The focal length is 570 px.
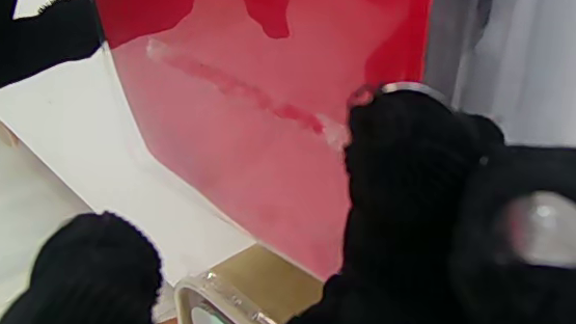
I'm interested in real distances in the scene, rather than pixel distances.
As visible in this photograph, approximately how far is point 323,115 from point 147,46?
87 millimetres

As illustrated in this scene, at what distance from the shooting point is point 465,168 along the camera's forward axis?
7.9 centimetres

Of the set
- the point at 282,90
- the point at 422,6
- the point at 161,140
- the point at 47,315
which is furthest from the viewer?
the point at 161,140

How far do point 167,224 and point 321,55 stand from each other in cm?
31.0

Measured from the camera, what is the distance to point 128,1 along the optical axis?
0.211 metres

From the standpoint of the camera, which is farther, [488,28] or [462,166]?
[488,28]

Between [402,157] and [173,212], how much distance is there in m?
0.351

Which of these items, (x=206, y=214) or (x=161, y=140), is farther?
(x=206, y=214)

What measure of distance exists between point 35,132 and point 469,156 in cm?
53.8

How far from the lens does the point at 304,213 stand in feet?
0.625

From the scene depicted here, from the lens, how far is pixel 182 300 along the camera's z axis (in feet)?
1.017

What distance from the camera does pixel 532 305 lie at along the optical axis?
6.3 centimetres

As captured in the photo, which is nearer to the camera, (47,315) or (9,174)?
(47,315)

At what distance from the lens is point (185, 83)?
209 mm

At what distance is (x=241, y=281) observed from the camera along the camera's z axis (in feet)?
0.968

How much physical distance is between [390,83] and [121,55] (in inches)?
5.27

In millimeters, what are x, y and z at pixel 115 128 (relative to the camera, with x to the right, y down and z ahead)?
(-116, -24, 422)

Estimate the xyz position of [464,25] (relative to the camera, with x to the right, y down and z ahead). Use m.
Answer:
(0.044, -0.034, 0.137)

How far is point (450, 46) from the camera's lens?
13.5 cm

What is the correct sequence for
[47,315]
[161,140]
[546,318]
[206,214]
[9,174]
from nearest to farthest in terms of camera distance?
1. [546,318]
2. [47,315]
3. [161,140]
4. [206,214]
5. [9,174]

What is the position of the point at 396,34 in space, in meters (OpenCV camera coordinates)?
(0.026, -0.030, 0.131)

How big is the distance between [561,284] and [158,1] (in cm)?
16.8

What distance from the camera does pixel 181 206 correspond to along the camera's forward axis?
15.91 inches
